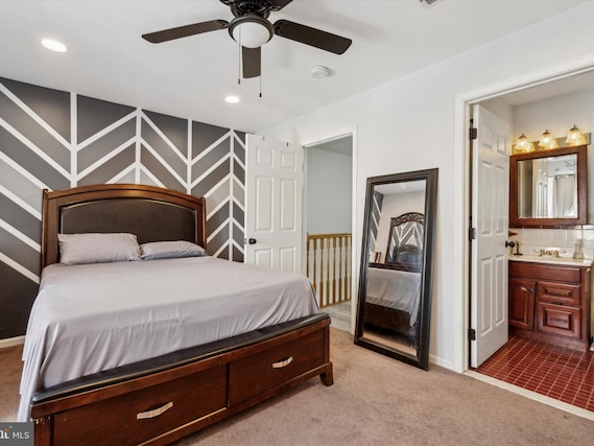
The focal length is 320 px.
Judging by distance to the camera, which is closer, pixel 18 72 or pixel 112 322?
pixel 112 322

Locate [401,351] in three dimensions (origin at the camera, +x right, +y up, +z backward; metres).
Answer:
(0.88, -1.08, -2.69)

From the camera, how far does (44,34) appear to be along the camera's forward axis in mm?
2263

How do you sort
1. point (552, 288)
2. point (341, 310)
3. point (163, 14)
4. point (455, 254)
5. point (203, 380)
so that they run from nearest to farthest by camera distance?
1. point (203, 380)
2. point (163, 14)
3. point (455, 254)
4. point (552, 288)
5. point (341, 310)

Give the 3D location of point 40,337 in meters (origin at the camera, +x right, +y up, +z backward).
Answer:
(-1.06, -0.47, -1.31)

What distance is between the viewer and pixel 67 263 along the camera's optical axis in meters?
2.90

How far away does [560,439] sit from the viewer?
5.65ft

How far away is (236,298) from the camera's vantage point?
1.89m

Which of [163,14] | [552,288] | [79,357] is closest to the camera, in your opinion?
[79,357]

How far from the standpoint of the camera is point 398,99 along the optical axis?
9.66 ft

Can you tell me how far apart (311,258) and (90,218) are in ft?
8.92

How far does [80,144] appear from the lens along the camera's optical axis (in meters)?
3.33

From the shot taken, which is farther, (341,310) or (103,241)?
(341,310)

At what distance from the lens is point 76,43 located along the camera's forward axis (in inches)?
93.1

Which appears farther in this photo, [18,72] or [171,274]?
[18,72]

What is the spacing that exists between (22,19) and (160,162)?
188 cm

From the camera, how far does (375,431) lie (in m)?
1.77

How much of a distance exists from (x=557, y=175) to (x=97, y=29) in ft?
14.5

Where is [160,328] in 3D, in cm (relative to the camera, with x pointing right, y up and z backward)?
(-68, -53, -159)

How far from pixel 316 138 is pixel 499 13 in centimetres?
204

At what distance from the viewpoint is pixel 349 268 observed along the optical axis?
193 inches

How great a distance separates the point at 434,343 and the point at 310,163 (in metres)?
3.18

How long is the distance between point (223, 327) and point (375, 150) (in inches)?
86.2
